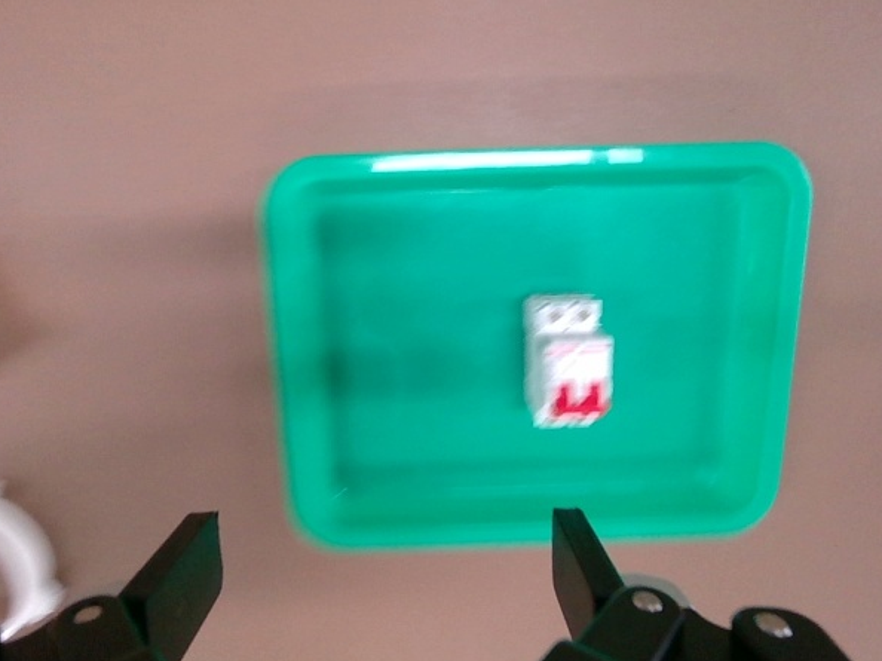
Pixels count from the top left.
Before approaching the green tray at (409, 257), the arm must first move 0.3 centimetres to the right and 6.9 centimetres up.
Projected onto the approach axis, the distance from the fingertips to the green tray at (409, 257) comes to 22.6 centimetres.
